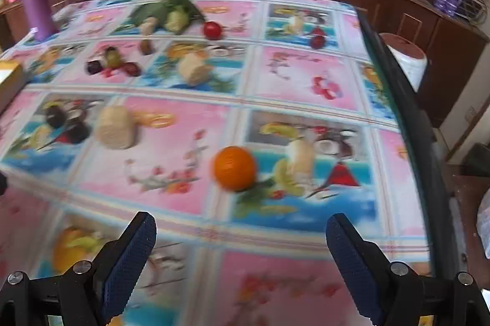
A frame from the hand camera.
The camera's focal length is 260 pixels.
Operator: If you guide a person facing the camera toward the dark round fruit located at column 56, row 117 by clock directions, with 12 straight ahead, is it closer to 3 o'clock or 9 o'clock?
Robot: 3 o'clock
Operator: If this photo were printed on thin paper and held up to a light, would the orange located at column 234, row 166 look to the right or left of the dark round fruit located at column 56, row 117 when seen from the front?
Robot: Right
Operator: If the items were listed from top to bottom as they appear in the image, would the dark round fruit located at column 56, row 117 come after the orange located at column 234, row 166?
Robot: No
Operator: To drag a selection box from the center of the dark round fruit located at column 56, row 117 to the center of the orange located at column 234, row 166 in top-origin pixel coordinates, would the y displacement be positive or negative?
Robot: Positive
